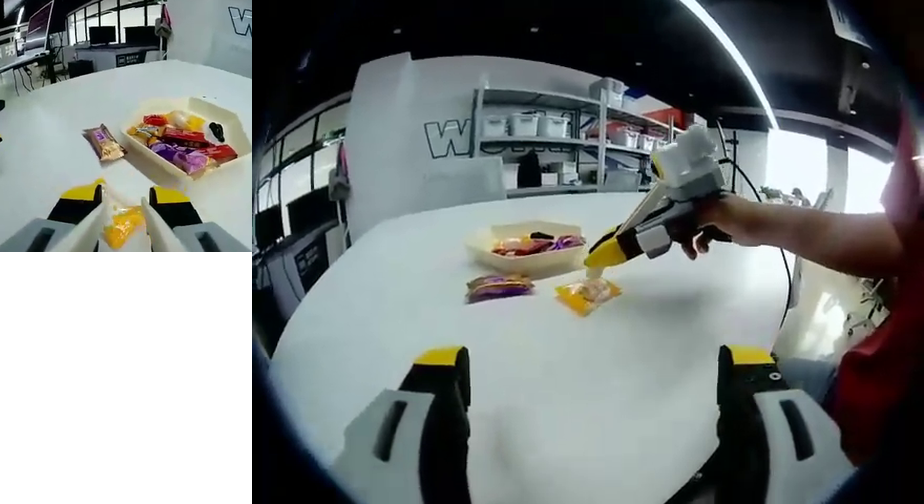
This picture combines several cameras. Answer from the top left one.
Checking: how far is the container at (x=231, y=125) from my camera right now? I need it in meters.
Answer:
0.23 m.
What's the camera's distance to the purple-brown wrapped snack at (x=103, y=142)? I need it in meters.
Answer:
0.22 m.
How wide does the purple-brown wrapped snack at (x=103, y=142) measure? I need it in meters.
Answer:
0.03 m.
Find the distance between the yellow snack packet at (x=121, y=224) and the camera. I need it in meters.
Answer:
0.12 m.
